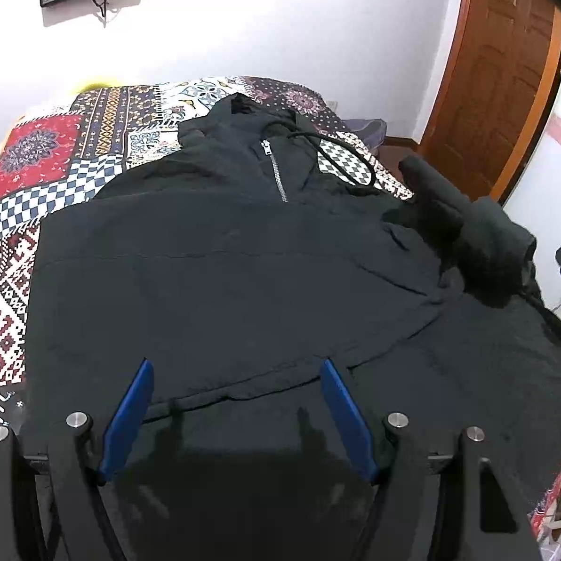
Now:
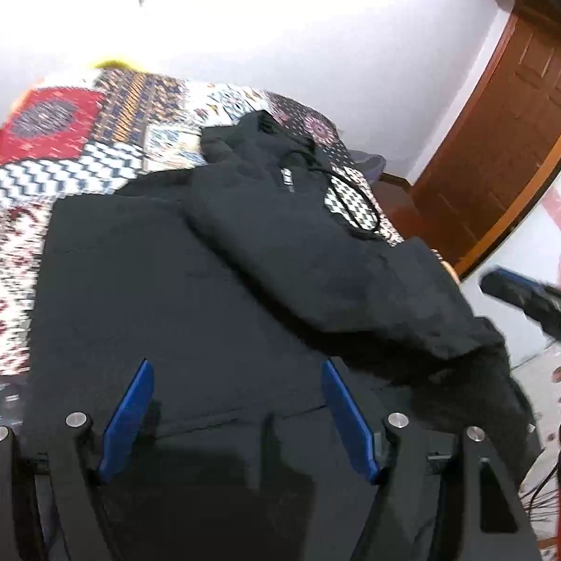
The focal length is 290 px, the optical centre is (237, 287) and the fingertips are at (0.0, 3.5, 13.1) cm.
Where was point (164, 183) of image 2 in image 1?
[142, 178]
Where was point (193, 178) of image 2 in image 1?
[171, 169]
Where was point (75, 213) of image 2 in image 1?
[60, 224]
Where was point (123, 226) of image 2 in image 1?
[104, 226]
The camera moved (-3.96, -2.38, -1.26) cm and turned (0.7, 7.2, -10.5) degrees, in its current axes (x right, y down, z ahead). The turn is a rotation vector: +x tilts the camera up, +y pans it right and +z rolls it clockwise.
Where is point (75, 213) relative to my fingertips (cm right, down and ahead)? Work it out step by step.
In image 1: (60, 224)
Lens distortion: too large to triangulate
Depth ≈ 24.1 cm
Right of the camera ≈ -15.7 cm
Down from the camera ≈ -7.2 cm
From the fingertips = (right, down, depth) − fingertips = (-15.7, -7.2, 24.1) − (0.0, 3.5, 13.1) = (-15.7, -10.7, 11.0) cm
Between the fingers? no
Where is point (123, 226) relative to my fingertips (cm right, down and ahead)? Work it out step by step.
In image 1: (104, 226)
Lens distortion: too large to triangulate
Depth ≈ 24.4 cm
Right of the camera ≈ -10.4 cm
Down from the camera ≈ -5.5 cm
From the fingertips = (right, down, depth) − fingertips = (-10.4, -5.5, 24.4) − (0.0, 3.5, 13.1) = (-10.4, -9.0, 11.3) cm
Between the fingers? no
